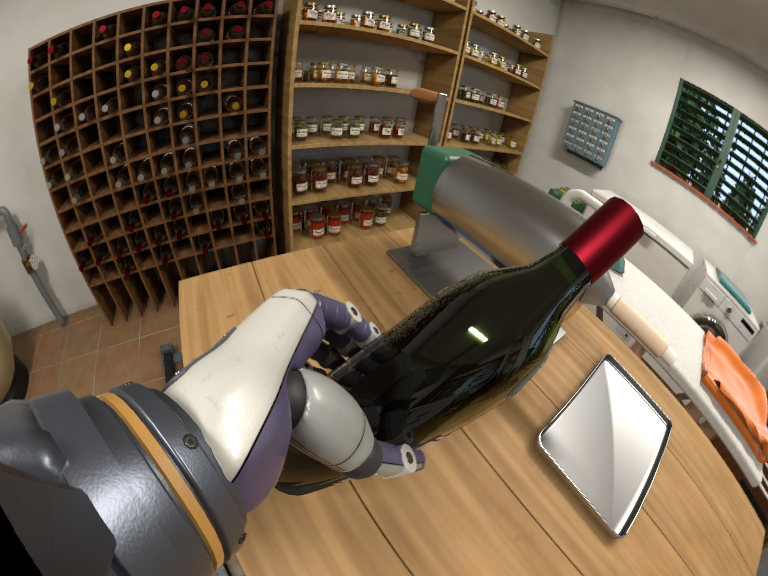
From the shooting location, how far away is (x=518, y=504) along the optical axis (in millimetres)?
232

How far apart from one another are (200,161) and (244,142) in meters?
0.224

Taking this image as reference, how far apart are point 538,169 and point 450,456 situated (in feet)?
10.072

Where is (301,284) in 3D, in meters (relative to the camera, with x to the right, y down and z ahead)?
(-0.132, -0.006, 0.454)

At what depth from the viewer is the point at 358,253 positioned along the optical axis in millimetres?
540

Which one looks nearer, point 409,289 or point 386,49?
point 409,289

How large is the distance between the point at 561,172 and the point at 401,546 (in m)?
3.066

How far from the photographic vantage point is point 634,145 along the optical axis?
1.603 metres

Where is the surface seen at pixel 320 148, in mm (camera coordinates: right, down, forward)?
(-388, -852, 1613)

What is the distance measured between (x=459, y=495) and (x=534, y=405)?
0.539ft

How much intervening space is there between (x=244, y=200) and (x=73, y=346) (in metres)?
1.449

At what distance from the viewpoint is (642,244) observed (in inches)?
54.60

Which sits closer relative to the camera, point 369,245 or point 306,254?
point 306,254

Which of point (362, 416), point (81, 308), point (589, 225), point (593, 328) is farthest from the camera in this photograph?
point (81, 308)

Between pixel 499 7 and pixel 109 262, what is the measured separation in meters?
3.187

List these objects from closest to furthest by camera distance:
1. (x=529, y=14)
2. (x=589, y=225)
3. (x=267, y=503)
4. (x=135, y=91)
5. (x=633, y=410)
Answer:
(x=589, y=225) < (x=267, y=503) < (x=633, y=410) < (x=135, y=91) < (x=529, y=14)

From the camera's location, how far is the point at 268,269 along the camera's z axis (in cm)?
47.1

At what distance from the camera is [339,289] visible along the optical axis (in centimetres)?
45.8

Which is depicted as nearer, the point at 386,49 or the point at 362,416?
the point at 362,416

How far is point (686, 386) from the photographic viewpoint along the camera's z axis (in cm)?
35.2

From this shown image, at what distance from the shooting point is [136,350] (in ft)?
3.745

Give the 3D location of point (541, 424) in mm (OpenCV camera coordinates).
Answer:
(204, 177, 312)

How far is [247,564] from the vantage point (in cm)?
15.8
